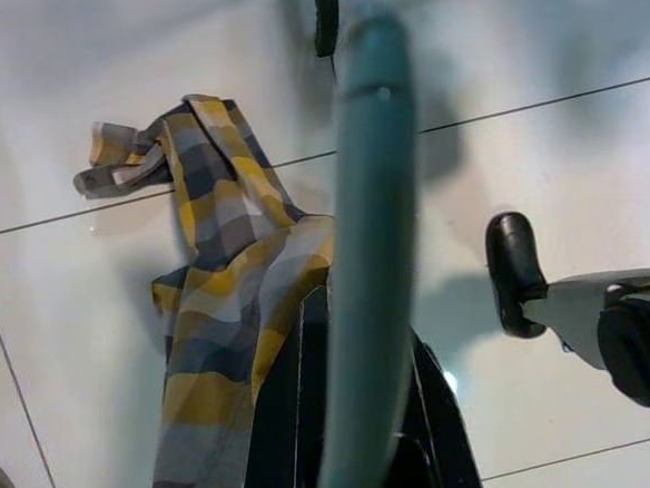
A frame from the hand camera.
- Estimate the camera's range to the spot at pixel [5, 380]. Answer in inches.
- 25.6 in
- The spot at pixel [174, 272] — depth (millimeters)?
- 645 mm
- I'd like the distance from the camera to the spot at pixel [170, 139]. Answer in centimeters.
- 53.5 cm
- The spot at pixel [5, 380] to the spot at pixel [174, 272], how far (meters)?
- 0.301 m
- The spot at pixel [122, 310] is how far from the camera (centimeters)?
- 64.9 cm
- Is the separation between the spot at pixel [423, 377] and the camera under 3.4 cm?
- No
